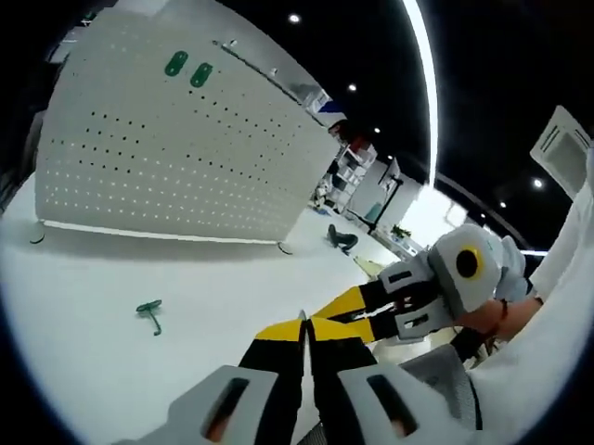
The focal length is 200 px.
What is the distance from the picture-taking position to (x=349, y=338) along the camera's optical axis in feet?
0.243

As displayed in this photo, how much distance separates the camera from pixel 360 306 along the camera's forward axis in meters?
0.140

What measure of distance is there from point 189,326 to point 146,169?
263 millimetres

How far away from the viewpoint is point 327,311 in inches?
5.48

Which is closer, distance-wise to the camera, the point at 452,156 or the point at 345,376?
the point at 345,376

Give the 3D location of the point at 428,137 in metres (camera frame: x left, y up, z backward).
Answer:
(-2.535, 1.798, -3.034)

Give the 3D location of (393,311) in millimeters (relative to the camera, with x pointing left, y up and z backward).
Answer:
(-76, -70, -139)

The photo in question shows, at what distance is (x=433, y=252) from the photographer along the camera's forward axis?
0.151 metres

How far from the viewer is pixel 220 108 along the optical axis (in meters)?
0.275

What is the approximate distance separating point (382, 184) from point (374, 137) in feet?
10.873

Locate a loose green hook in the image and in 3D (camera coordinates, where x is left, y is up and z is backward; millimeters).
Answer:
(149,313), at (210, -120, -190)

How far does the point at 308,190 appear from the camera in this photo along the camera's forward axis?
587mm

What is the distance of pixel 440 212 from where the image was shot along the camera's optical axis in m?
4.597

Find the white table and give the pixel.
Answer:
(84,370)

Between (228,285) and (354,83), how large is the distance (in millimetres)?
3740

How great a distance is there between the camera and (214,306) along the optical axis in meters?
0.282

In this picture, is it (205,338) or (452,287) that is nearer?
(452,287)

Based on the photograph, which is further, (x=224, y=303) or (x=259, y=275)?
(x=259, y=275)

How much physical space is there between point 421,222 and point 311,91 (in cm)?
452.5
